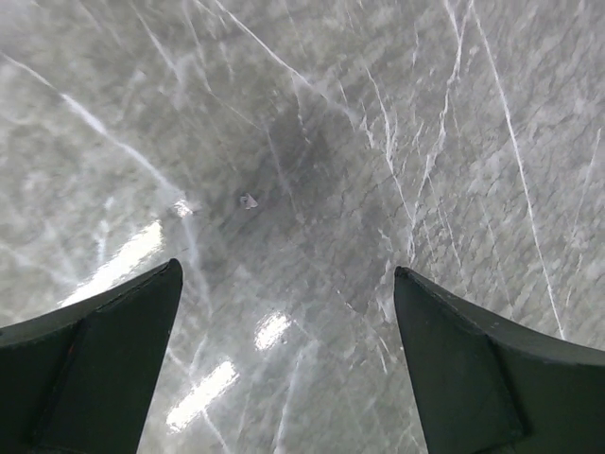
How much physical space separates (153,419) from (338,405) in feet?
0.43

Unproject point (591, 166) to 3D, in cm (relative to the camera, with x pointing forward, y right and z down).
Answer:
(30.7, 24.4, -5.3)

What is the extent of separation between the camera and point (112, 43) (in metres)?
0.22

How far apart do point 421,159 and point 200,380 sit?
0.22 metres

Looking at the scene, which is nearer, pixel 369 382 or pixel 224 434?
pixel 224 434

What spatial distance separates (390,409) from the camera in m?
0.28

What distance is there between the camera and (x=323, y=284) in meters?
0.26

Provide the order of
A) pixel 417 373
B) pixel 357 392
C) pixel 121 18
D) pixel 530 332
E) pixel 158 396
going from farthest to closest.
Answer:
pixel 357 392, pixel 158 396, pixel 121 18, pixel 417 373, pixel 530 332

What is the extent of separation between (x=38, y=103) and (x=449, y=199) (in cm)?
28.0

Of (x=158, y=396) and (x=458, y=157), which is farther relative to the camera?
(x=458, y=157)

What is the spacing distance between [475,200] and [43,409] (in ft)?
0.95

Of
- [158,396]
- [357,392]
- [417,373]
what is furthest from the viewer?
[357,392]

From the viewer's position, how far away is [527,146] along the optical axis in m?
0.29

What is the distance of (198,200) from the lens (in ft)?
0.79

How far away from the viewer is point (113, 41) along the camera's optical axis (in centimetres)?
22.2

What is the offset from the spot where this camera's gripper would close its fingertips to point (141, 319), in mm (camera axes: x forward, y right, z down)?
(-36, -43, 10)

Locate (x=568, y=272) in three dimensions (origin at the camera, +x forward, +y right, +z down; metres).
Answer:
(0.311, 0.228, 0.037)

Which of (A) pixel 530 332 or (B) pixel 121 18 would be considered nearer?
(A) pixel 530 332

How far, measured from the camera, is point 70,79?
0.716ft

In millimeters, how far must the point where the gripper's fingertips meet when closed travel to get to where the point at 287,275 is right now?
109

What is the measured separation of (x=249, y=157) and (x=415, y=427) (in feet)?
0.80

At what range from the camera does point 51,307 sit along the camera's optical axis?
22.6 centimetres

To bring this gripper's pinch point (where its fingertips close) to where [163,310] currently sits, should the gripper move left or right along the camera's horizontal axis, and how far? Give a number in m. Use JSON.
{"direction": "left", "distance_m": 0.043}

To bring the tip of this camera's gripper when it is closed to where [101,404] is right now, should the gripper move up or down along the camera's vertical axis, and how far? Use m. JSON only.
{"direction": "down", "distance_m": 0.026}

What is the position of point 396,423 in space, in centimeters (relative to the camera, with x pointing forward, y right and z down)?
(28.7, 7.4, 15.1)

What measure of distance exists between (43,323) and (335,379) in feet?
0.73

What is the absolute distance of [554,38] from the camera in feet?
0.95
